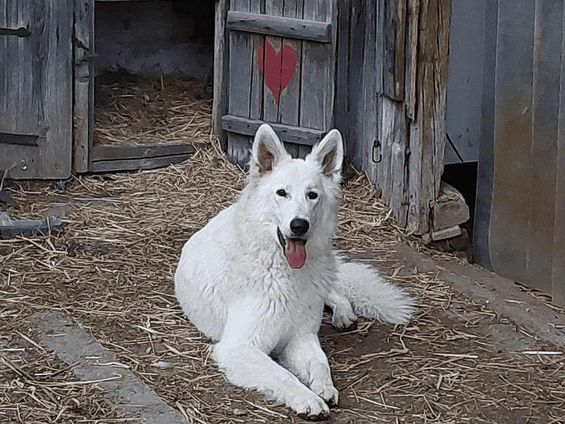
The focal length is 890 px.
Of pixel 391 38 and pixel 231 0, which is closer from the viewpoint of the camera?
pixel 391 38

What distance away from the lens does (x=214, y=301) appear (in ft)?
15.5

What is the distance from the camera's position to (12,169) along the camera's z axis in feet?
24.3

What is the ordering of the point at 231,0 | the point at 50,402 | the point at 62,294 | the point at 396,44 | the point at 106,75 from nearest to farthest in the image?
the point at 50,402 < the point at 62,294 < the point at 396,44 < the point at 231,0 < the point at 106,75

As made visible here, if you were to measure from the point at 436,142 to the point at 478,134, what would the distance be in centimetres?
138

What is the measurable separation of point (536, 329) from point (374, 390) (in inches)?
55.2

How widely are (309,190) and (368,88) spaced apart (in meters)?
3.03

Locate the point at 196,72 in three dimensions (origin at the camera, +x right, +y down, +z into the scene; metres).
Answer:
(-0.93, -1.51, 9.60)

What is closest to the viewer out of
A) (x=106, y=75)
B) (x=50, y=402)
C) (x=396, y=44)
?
(x=50, y=402)

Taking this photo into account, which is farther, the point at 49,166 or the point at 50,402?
the point at 49,166

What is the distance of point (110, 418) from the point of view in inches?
154

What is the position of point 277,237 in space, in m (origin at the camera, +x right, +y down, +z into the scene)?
(-0.03, 0.13, 4.50)

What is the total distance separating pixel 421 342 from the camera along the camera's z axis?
4.98m

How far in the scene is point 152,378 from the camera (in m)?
4.38

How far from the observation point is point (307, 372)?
4.31 meters

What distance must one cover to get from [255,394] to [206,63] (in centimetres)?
608

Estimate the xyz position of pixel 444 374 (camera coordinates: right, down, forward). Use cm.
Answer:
(83, 83, 456)

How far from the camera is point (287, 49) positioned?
7.50 meters

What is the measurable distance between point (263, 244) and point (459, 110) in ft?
12.1

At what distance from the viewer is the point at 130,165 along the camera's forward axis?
8.00 metres

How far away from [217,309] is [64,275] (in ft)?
4.90

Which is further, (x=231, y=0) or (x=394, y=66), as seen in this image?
(x=231, y=0)

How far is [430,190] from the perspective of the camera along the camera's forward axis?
6680 mm
